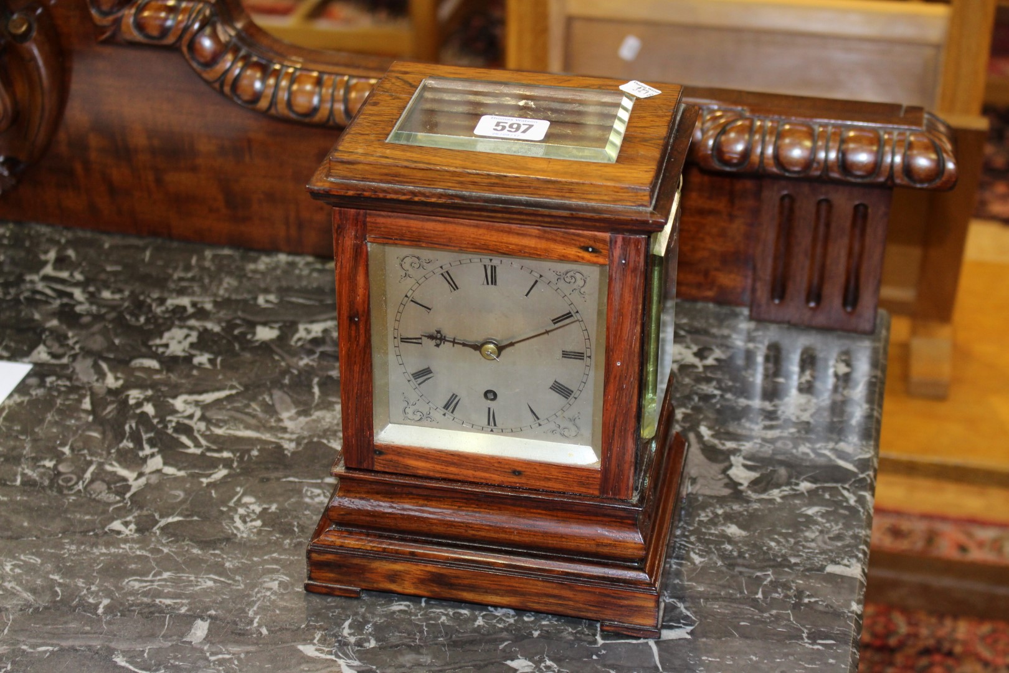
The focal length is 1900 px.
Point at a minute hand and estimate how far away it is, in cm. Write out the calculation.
Location: (535, 334)
Endpoints: (497, 348), (575, 320)
Size in pixels = sqrt((575 - 497)^2 + (348 - 320)^2) = 83 px
Physical size ≈ 3.8 cm
Depth = focal length * physical size / size in pixels = 1900 * 3.8 / 83 = 87.0 cm
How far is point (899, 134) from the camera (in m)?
1.094
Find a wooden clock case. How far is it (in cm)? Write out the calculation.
Location: (478, 491)
Endpoints: (499, 71), (507, 604)
Size in pixels = sqrt((507 - 499)^2 + (604 - 71)^2) = 533 px
Physical size ≈ 25.5 cm
Depth = focal length * physical size / size in pixels = 1900 * 25.5 / 533 = 90.9 cm
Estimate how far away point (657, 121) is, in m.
0.894
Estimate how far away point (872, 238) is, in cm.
113.0
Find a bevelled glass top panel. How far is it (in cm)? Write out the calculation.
Location: (516, 120)
Endpoints: (403, 114), (625, 124)
Size in pixels = sqrt((625 - 403)^2 + (124 - 114)^2) = 222 px
Physical size ≈ 10.5 cm
Depth = focal length * physical size / size in pixels = 1900 * 10.5 / 222 = 89.9 cm
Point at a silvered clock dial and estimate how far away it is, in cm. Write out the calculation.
Location: (486, 353)
Endpoints: (374, 311), (600, 396)
Size in pixels = sqrt((600 - 374)^2 + (396 - 311)^2) = 241 px
Physical size ≈ 11.3 cm
Depth = focal length * physical size / size in pixels = 1900 * 11.3 / 241 = 89.1 cm
